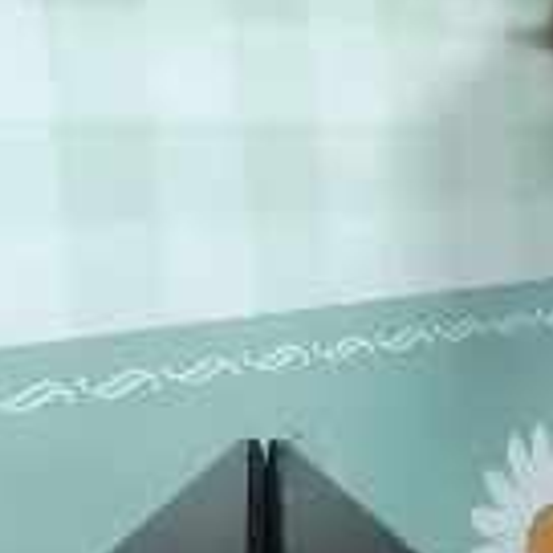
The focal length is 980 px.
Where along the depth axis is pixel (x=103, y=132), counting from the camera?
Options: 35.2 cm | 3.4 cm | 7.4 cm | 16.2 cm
35.2 cm
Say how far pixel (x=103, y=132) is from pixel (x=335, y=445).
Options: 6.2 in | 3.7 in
6.2 in
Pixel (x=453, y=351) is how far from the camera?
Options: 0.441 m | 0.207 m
0.441 m
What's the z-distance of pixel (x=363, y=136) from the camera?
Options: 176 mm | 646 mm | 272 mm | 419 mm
419 mm
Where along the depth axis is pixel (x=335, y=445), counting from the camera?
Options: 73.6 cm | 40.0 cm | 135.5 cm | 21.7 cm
40.0 cm
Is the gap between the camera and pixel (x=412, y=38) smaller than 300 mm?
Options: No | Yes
No
